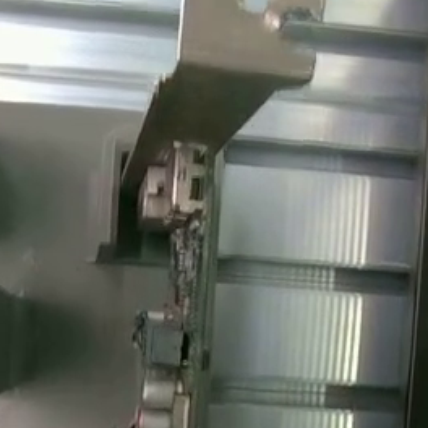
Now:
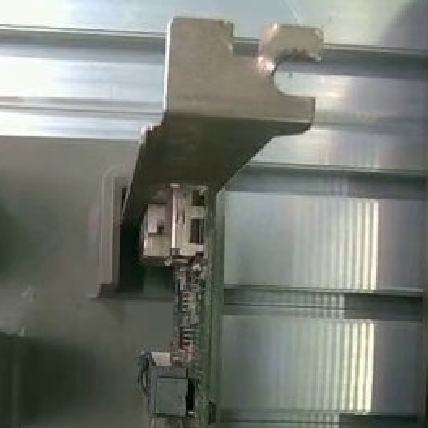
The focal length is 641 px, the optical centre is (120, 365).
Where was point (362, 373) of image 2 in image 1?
[349, 345]
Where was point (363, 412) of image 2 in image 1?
[349, 383]
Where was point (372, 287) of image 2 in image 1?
[361, 262]
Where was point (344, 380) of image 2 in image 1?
[331, 351]
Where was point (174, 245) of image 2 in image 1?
[175, 201]
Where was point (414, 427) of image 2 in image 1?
[396, 398]
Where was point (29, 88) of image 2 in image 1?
[35, 56]
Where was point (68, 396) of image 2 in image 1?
[64, 357]
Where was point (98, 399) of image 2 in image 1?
[92, 361]
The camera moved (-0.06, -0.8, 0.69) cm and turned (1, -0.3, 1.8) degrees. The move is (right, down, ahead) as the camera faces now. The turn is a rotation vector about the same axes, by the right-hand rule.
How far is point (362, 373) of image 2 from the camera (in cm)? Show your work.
Match in image 1: (349, 345)
Lens distortion: small
With the camera's turn undone = (349, 345) rotated by (-1, 0.3, -1.8) degrees = (352, 349)
Shift in y = 349 - 373 = -24 px
Pixels from centre = 349 - 365 = -16 px
Depth = (focal length * move down - pixels from centre * move ahead) / shift = (641 * (-0.8) - (-16) * 0.69) / (-24) = (-512.8 - (-11.04)) / (-24) = -501.76 / (-24) = 20.9 cm
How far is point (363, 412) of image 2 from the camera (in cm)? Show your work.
Match in image 1: (349, 383)
Lens distortion: small
With the camera's turn undone = (349, 383) rotated by (-1, 0.3, -1.8) degrees = (354, 387)
Shift in y = 387 - 412 = -25 px
Pixels from centre = 387 - 365 = 22 px
Depth = (focal length * move down - pixels from centre * move ahead) / shift = (641 * (-0.8) - 22 * 0.69) / (-25) = (-512.8 - 15.18) / (-25) = -527.98 / (-25) = 21.1 cm
